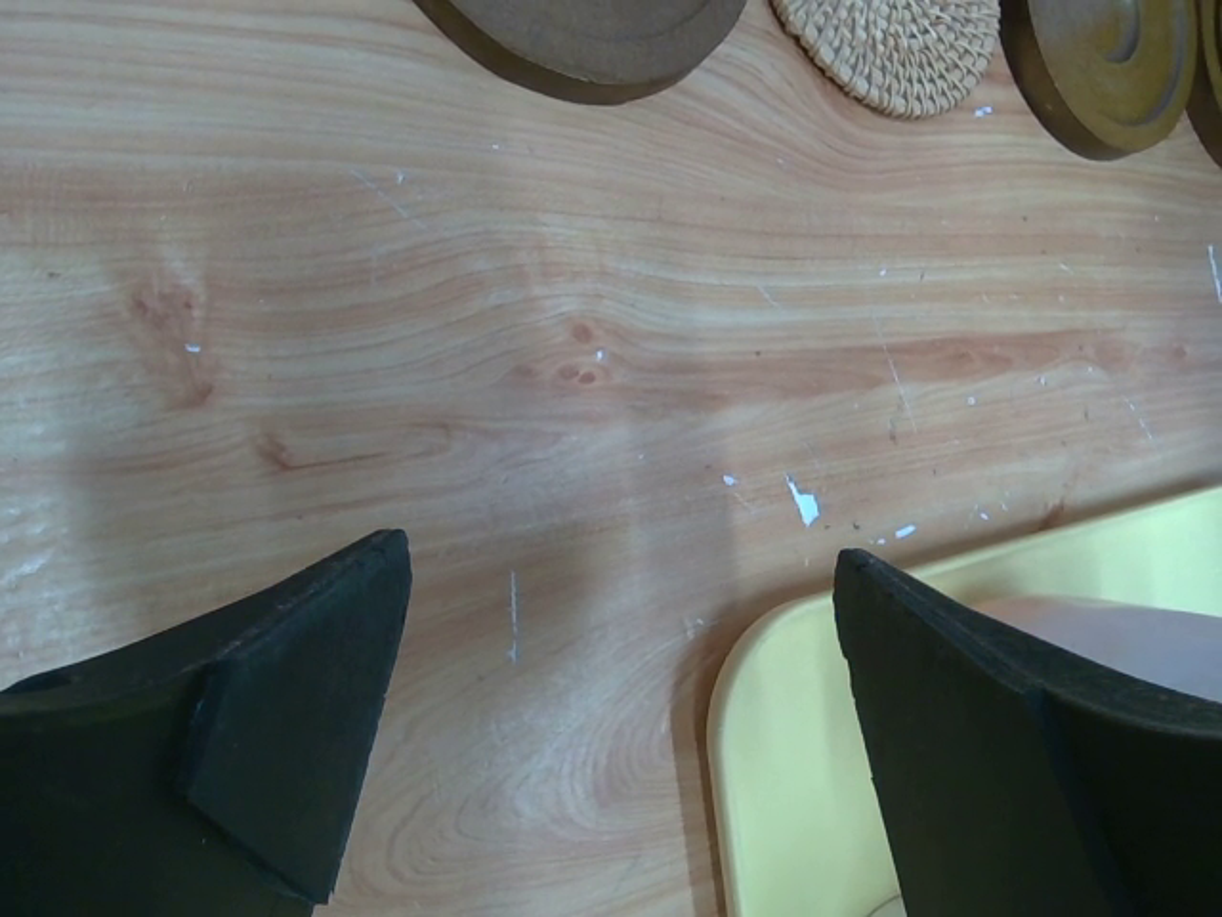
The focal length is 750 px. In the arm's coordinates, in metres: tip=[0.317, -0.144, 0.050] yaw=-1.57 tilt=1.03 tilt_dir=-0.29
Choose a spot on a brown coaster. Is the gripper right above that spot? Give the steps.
Brown coaster: pixel (600, 52)
Where the gripper would land: (549, 551)
Gap right in the image ≈ 0.003 m
Gap up in the image ≈ 0.124 m
Image right, in the arm's axes = (cos(yaw), sin(yaw)) = (cos(-1.57), sin(-1.57)) = (0.001, -1.000)
Image up, in the arm's axes = (-sin(yaw), cos(yaw)) = (1.000, 0.001)
Move = gap right × image right + gap up × image up = 0.003 × (0.001, -1.000) + 0.124 × (1.000, 0.001) = (0.124, -0.003) m
Goal = tip + move = (0.317, -0.144) + (0.124, -0.003) = (0.441, -0.147) m
Length of the move = √(0.124² + (-0.003)²) = 0.124 m
Lined up (within 0.02 m)? 0.124 ≥ 0.02, so no
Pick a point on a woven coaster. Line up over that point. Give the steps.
Woven coaster: pixel (909, 58)
Where the gripper would land: (549, 551)
Gap right in the image ≈ 0.111 m
Gap up in the image ≈ 0.158 m
Image right, in the arm's axes = (cos(yaw), sin(yaw)) = (cos(-1.57), sin(-1.57)) = (0.001, -1.000)
Image up, in the arm's axes = (-sin(yaw), cos(yaw)) = (1.000, 0.001)
Move = gap right × image right + gap up × image up = 0.111 × (0.001, -1.000) + 0.158 × (1.000, 0.001) = (0.158, -0.111) m
Goal = tip + move = (0.317, -0.144) + (0.158, -0.111) = (0.475, -0.255) m
Length of the move = √(0.158² + (-0.111)²) = 0.193 m
Lined up already (within 0.02 m)? 0.193 ≥ 0.02, so no
